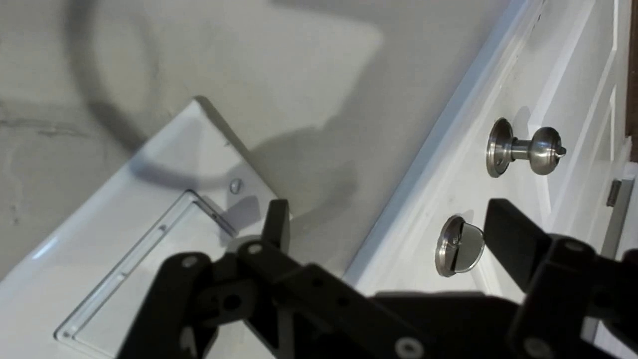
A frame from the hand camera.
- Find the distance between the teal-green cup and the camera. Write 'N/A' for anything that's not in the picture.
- N/A
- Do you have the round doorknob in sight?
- Yes.
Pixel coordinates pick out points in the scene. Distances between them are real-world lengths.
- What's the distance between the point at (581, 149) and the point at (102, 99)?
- 92.0 cm.
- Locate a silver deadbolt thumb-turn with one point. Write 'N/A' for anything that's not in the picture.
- (468, 248)
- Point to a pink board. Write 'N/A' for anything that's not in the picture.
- N/A
